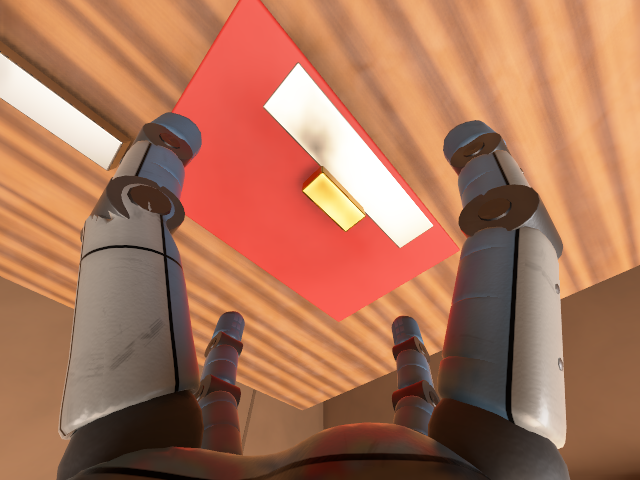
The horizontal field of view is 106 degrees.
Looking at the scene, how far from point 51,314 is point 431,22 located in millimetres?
1667

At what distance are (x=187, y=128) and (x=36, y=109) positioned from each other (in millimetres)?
285

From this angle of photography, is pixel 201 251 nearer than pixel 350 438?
No

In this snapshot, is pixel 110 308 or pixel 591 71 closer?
pixel 110 308

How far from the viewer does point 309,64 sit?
0.475 feet

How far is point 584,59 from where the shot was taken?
231 millimetres

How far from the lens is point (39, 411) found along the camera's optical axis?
0.913 m

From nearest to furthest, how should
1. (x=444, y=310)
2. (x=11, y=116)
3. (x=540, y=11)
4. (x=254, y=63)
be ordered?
(x=254, y=63)
(x=540, y=11)
(x=11, y=116)
(x=444, y=310)

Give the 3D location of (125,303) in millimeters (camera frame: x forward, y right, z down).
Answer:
(44, -36, 12)

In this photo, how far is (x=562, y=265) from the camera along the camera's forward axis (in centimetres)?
37.2

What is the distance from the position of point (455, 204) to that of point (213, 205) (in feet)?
0.958

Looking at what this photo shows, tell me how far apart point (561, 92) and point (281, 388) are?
0.715 m

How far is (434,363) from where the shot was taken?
59.64 inches

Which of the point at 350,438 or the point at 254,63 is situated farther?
the point at 254,63

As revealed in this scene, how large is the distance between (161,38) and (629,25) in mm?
428

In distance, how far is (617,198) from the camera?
12.21 inches

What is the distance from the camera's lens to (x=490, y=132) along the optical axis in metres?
0.086

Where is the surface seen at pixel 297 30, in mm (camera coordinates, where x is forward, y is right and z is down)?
(222, -21, -193)

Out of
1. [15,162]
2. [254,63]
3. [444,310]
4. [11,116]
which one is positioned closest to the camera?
[254,63]

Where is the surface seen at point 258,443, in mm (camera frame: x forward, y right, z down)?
(1406, -359, 1188)

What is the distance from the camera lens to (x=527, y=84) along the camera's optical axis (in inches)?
9.57

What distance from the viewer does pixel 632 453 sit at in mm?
854

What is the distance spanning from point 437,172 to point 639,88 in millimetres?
200
